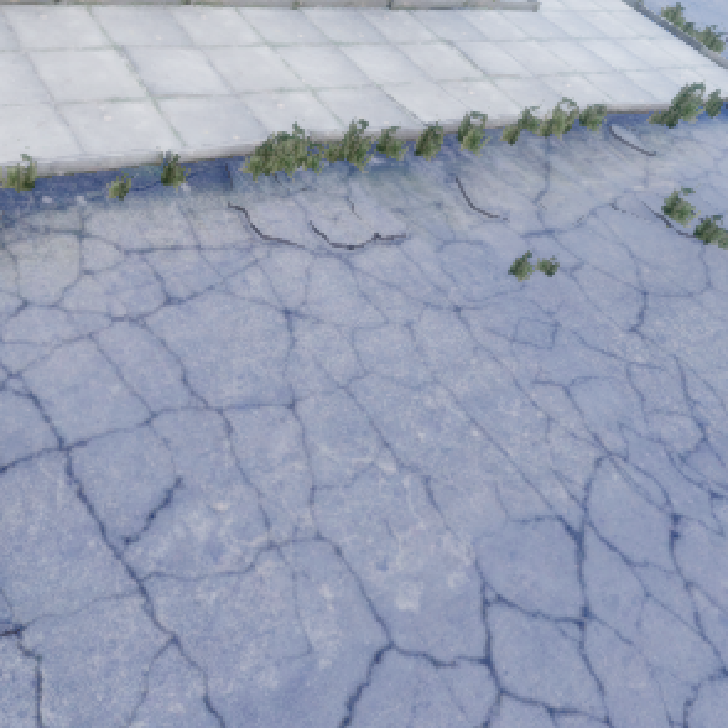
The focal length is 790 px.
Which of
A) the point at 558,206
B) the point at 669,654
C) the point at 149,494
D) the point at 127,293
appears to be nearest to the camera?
the point at 149,494

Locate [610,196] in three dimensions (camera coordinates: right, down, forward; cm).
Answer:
(287, -203, 936)

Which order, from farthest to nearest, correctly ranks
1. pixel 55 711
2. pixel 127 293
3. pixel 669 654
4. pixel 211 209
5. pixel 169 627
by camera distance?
pixel 211 209
pixel 127 293
pixel 669 654
pixel 169 627
pixel 55 711

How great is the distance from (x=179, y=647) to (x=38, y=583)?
0.83 metres

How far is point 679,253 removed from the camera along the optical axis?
8974mm

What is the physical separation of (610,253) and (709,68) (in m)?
7.51

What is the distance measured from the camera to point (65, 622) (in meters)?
4.32

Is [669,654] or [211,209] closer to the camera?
[669,654]

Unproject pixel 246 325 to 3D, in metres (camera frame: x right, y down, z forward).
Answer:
(-0.92, -0.34, 6.09)

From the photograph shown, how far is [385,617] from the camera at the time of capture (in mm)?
4977

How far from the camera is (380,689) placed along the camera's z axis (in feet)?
15.4

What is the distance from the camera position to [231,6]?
31.7ft

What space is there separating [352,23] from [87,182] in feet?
18.1

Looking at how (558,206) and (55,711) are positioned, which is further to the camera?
(558,206)

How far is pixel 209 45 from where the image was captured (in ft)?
28.8

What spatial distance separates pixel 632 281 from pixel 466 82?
377 centimetres

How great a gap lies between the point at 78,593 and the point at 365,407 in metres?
2.37

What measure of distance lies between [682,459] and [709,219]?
3.66 meters

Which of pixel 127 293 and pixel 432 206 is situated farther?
pixel 432 206

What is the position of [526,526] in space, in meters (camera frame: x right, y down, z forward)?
(1.08, 1.04, 5.77)

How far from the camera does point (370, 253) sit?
7176 millimetres

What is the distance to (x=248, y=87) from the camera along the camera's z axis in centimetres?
843

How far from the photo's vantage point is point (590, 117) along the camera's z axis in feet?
34.0
